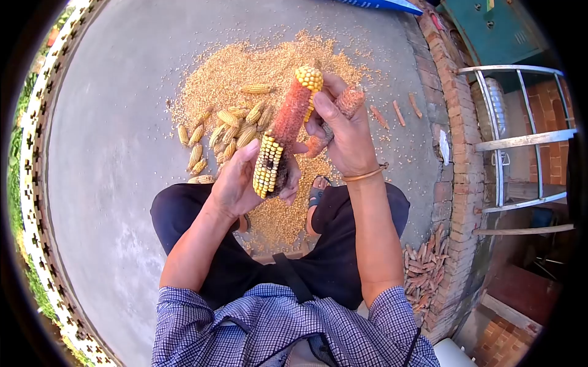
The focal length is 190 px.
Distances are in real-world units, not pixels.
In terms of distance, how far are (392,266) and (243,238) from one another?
66.0 cm

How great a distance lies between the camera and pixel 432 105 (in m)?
0.806

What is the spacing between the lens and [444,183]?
32.56 inches

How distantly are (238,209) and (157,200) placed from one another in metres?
0.187

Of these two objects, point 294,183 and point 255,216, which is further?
point 255,216

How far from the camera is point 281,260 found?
453 millimetres

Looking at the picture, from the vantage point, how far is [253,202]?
269 millimetres

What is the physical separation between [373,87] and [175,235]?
0.954 metres

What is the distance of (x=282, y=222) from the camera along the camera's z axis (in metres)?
0.782

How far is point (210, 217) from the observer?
0.260m

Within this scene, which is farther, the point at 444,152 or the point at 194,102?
the point at 444,152

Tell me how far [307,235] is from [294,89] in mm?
699

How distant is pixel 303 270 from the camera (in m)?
0.387

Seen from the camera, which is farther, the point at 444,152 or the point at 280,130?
the point at 444,152

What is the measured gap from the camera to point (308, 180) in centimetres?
76.5

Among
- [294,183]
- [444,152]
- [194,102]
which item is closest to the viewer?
[294,183]

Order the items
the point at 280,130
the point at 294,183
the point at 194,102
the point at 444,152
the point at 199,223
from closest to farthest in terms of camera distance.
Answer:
1. the point at 280,130
2. the point at 294,183
3. the point at 199,223
4. the point at 194,102
5. the point at 444,152

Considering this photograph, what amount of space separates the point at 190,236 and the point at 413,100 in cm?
107.9

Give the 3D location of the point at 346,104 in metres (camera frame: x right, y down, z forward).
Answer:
(0.056, -0.084, 0.187)

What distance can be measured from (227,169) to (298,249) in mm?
655

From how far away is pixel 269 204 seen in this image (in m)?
0.769

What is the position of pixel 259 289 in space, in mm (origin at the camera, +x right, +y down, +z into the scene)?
(-74, 229, 350)

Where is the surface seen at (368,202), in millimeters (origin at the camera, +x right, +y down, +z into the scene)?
(104, 29, 251)
